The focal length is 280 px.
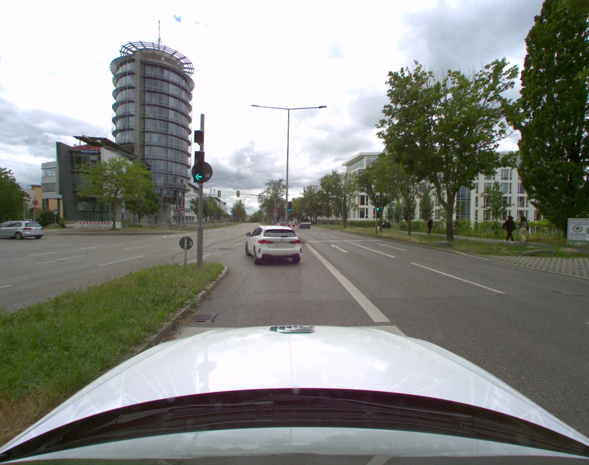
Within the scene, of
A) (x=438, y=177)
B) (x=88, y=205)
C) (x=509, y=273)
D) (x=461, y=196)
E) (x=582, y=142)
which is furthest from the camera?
(x=461, y=196)

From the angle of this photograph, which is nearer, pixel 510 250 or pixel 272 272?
pixel 272 272

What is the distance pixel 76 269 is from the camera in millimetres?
9722

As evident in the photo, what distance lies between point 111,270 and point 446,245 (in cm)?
1536

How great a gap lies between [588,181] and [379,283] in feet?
63.4

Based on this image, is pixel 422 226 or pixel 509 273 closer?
pixel 509 273

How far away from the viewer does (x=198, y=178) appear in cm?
731

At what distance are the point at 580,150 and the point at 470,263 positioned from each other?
38.8 feet

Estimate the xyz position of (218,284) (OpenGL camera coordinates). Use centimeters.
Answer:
(-195, -130, -705)

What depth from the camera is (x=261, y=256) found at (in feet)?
31.8

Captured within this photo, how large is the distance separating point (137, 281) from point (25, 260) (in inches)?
430

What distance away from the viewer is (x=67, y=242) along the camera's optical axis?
22.3 meters

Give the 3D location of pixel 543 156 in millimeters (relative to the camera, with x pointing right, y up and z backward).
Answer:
(16004, 4878, -17929)

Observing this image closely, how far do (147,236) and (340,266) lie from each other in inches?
1153

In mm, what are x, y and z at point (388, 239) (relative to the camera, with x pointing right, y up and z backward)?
(7258, -515, -21672)

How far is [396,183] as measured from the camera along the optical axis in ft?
79.1

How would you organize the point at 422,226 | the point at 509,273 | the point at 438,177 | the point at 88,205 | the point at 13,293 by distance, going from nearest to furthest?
1. the point at 13,293
2. the point at 509,273
3. the point at 438,177
4. the point at 422,226
5. the point at 88,205

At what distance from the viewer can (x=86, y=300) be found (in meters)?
4.64

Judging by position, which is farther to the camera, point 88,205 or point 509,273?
point 88,205

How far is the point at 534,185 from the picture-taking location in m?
17.7

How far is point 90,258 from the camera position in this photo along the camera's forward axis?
1256cm

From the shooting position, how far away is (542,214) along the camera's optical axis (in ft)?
58.5

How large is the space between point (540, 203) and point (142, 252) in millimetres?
25063
